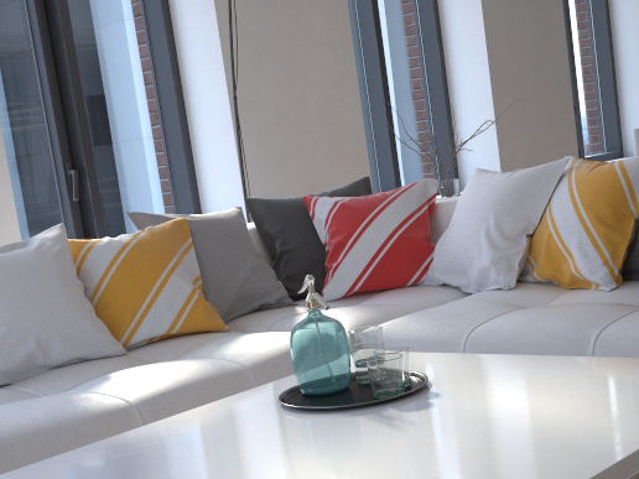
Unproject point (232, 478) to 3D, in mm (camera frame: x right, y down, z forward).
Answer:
(-149, 407, 1846)

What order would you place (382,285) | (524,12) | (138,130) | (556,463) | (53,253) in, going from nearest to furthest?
(556,463)
(53,253)
(382,285)
(138,130)
(524,12)

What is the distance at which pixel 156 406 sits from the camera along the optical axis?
2.86 metres

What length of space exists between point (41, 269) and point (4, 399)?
0.52 meters

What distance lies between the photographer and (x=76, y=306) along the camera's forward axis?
11.2ft

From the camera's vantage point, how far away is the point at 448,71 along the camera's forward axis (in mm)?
7426

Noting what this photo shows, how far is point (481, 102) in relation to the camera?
729 centimetres

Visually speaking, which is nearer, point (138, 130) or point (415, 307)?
point (415, 307)

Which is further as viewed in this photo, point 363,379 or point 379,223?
point 379,223

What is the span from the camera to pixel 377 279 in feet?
13.3

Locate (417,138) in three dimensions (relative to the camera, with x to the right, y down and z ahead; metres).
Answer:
(0.66, -0.67, 7.39)

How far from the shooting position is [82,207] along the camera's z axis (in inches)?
212

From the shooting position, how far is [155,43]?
5792mm

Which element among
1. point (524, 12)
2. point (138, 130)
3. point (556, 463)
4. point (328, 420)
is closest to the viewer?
point (556, 463)

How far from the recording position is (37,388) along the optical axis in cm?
318

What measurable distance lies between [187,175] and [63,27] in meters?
0.98

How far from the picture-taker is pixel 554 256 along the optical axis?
3.59 meters

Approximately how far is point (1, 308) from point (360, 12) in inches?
166

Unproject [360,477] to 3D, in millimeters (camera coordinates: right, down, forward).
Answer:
(67, 383, 1748)

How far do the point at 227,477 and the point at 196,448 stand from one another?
0.79 ft

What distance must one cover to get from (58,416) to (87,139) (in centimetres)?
283

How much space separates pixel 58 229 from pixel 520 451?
2.25 metres

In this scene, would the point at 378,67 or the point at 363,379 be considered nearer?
the point at 363,379
